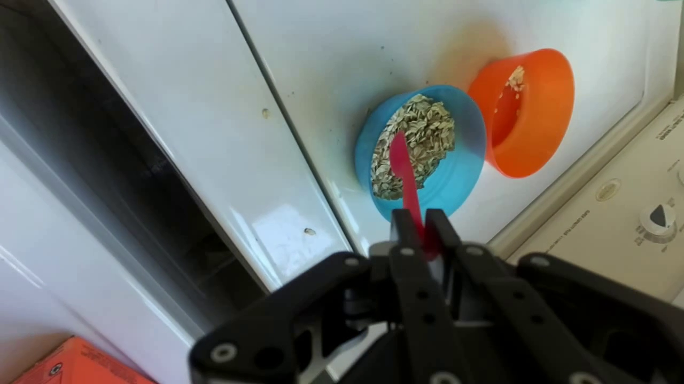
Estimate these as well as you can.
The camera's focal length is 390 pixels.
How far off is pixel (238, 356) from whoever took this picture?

approx. 83 mm

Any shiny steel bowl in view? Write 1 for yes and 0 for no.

0

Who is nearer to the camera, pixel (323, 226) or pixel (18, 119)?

pixel (18, 119)

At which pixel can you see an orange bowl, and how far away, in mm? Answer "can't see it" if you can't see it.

(545, 115), 402 mm

